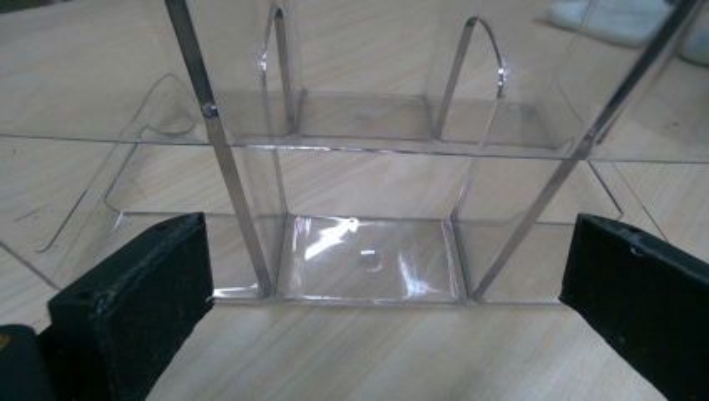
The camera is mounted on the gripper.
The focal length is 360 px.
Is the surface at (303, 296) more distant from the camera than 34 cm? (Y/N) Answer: N
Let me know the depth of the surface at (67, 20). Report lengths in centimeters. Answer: ~30.0 cm
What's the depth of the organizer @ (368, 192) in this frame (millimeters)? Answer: ~187 mm
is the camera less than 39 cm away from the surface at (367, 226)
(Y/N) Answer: Y
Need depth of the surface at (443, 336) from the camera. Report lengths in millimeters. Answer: ~139 mm
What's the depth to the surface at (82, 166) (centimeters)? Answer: ~19.0 cm
